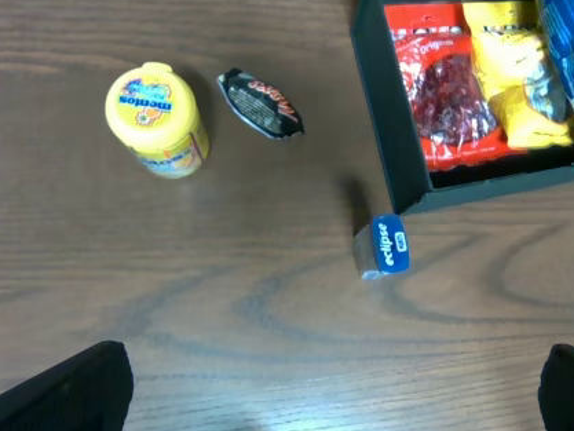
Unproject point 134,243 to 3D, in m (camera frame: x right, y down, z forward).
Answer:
(-0.119, 0.021, 0.366)

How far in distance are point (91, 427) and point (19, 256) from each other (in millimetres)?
319

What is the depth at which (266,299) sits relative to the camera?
361 mm

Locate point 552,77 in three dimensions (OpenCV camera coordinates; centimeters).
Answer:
(22.6, -11.7, 35.6)

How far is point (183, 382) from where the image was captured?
0.35m

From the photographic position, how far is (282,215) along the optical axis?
0.38 m

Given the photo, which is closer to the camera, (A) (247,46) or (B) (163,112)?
(B) (163,112)

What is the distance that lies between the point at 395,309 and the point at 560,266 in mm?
157

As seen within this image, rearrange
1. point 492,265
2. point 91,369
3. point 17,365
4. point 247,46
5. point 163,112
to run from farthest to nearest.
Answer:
point 247,46 → point 492,265 → point 17,365 → point 163,112 → point 91,369

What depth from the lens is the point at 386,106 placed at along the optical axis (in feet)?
1.17

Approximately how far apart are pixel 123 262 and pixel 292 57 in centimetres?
22.7

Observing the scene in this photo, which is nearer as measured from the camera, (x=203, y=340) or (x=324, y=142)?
(x=203, y=340)

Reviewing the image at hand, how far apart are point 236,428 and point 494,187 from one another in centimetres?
26.8

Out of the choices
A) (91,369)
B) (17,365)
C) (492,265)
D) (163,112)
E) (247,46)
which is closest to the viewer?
(91,369)

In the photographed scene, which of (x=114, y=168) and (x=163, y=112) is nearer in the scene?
(x=163, y=112)

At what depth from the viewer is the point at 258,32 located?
1.336 ft

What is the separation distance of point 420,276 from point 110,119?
0.26m

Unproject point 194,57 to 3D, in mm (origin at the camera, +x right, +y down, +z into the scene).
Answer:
(-80, -139, 400)

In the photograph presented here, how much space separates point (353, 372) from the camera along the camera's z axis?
352 mm

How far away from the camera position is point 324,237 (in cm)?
37.2

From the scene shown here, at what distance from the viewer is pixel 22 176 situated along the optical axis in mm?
373

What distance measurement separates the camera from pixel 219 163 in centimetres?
38.1

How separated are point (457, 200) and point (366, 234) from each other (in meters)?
0.09
